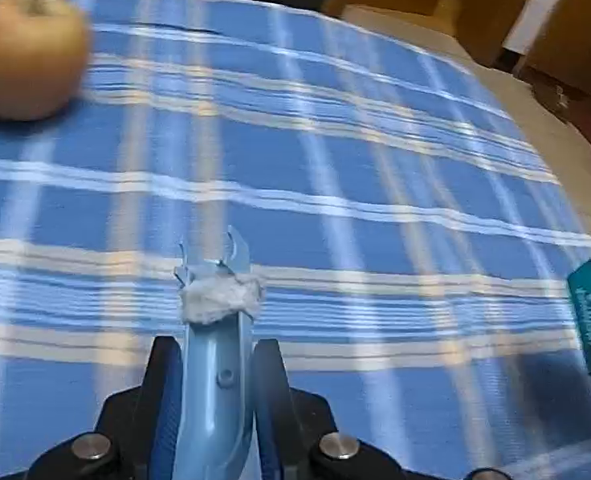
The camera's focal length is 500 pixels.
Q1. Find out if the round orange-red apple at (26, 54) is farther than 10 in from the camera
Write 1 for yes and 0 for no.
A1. 0

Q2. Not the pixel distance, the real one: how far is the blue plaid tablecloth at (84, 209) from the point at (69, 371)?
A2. 3.0 in

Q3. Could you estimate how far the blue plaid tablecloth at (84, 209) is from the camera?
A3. 7.8 in

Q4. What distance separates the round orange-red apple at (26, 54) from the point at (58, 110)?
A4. 1.6 in

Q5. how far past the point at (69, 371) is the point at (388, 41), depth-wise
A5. 10.6 in

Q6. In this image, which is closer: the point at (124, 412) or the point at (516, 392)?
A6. the point at (124, 412)

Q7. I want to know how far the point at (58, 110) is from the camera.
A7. 8.7 in

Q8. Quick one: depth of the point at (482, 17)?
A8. 86.8 in

